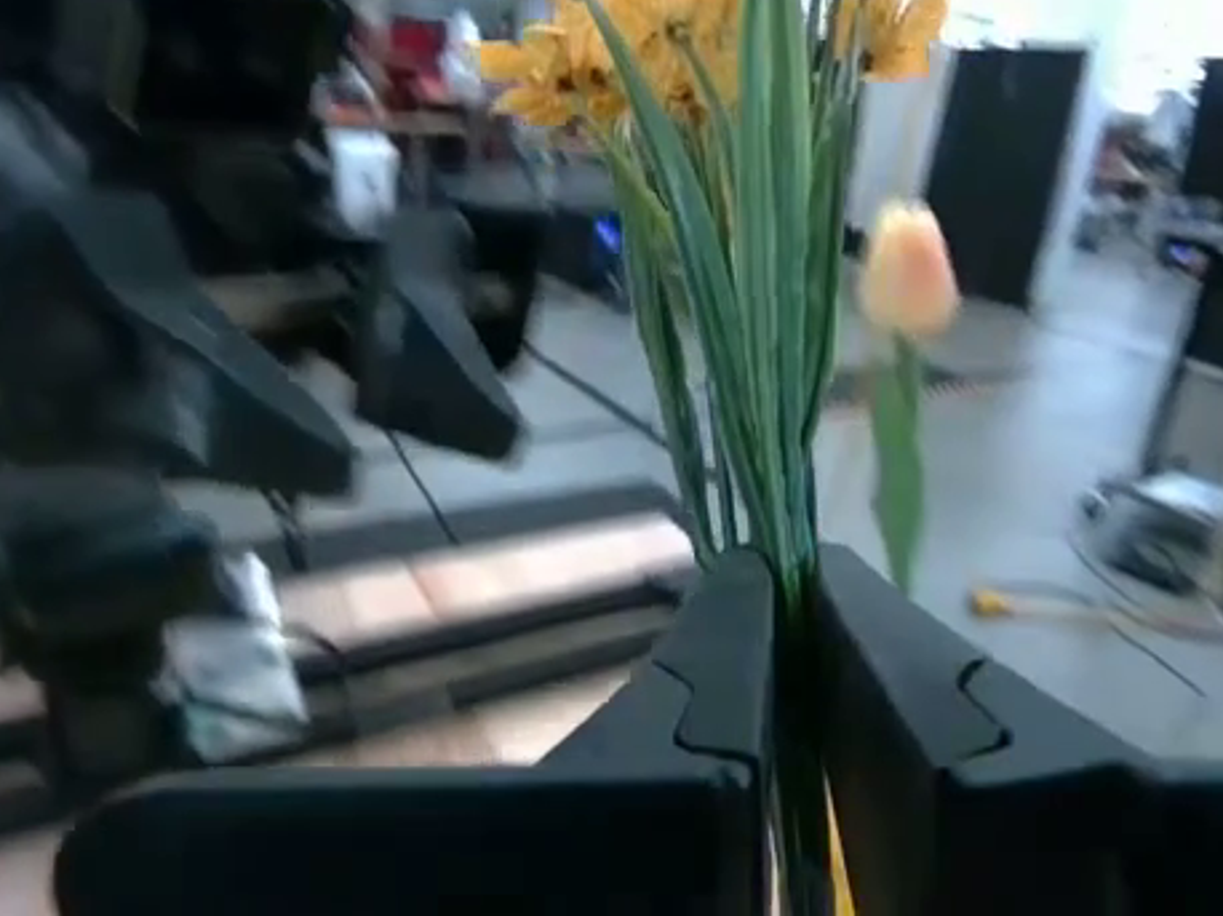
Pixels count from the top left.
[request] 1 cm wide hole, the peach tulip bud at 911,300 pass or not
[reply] No
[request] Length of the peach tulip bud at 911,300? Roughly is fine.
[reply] About 4 cm
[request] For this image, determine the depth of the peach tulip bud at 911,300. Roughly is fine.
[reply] About 30 cm
